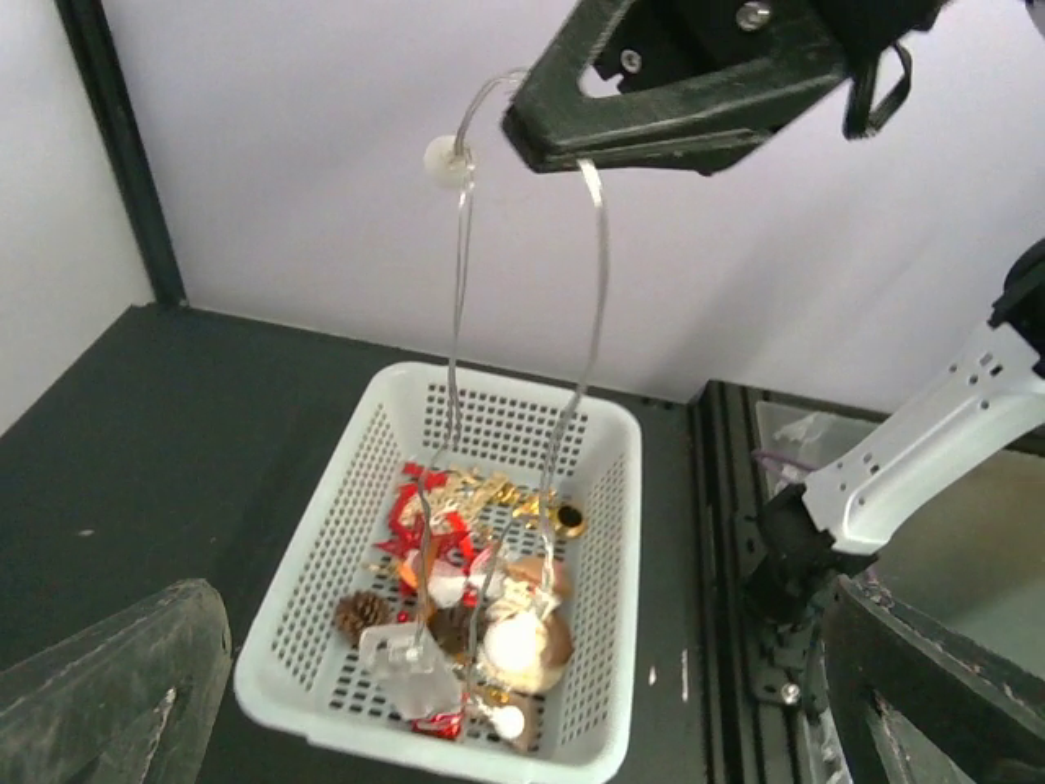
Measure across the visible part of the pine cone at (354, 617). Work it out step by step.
Actual size ≈ 3.9 cm
Endpoints: (340, 628), (381, 598)
Apparent size = √((381 - 340)² + (628 - 598)²) = 51 px
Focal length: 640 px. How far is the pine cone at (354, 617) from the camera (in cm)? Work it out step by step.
Depth = focal length · actual size / apparent size = 640 · 3.9 / 51 = 48.9 cm
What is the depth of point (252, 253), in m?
0.812
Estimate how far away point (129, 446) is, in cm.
65.0
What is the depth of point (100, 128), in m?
0.684
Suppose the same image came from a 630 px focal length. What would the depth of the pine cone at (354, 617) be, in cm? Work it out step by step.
Depth = focal length · actual size / apparent size = 630 · 3.9 / 51 = 48.2 cm
